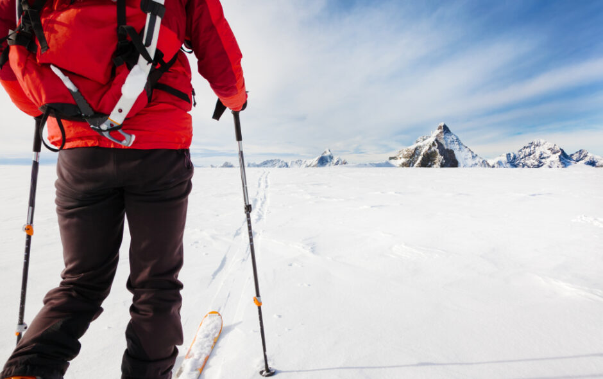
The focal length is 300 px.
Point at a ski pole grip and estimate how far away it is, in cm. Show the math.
Position in the image: (38, 134)
Opposite edges: (36, 152), (39, 115)
Apparent size = sqrt((39 - 36)^2 + (152 - 115)^2) = 37 px
Physical size: about 15.1 cm
Distance from the camera = focal length * physical size / apparent size = 300 * 15.1 / 37 = 122.4 cm
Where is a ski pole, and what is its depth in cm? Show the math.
Position in the image: (29, 226)
Opposite edges: (17, 342), (40, 116)
Apparent size = sqrt((40 - 17)^2 + (342 - 116)^2) = 227 px
Physical size: about 92.7 cm
Distance from the camera = focal length * physical size / apparent size = 300 * 92.7 / 227 = 122.5 cm
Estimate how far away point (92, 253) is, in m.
1.227
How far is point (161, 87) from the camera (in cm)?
122.5
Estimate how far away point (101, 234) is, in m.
1.227
